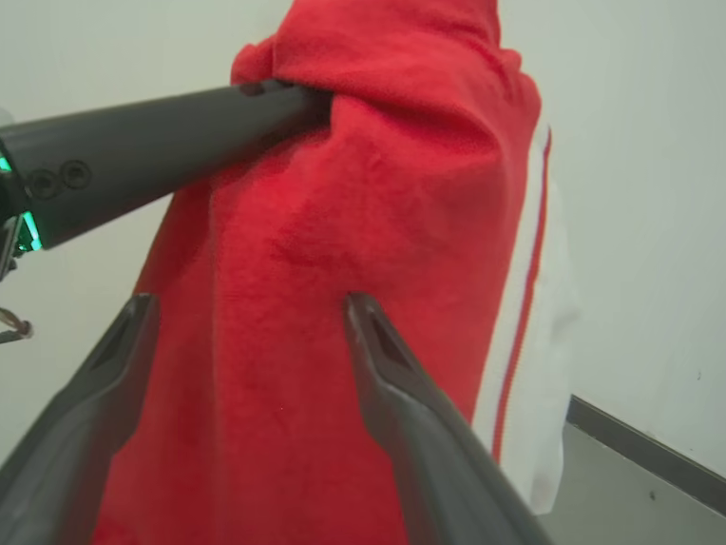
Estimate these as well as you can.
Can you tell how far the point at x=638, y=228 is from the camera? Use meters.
0.597
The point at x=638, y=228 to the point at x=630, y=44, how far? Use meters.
0.201
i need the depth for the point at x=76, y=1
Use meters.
0.514
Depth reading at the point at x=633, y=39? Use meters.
0.537
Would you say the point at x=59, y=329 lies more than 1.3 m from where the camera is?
No
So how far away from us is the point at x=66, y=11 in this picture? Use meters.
0.511
